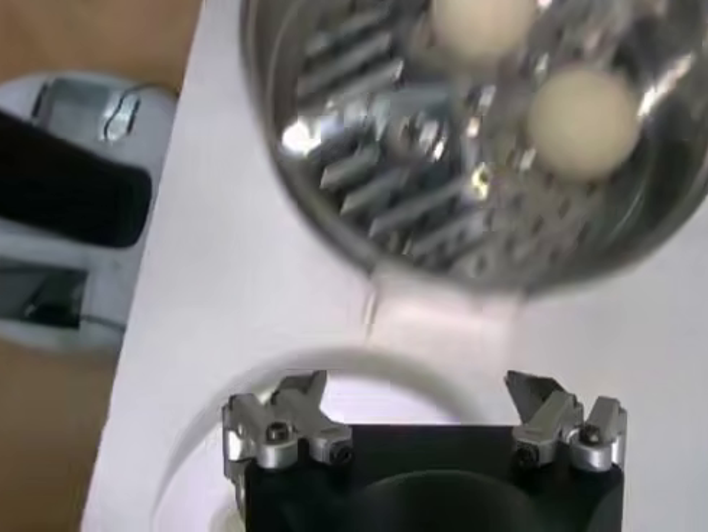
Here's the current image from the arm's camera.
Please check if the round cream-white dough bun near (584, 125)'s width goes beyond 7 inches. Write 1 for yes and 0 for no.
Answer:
0
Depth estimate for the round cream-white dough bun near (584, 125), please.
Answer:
Its depth is about 12.1 inches.
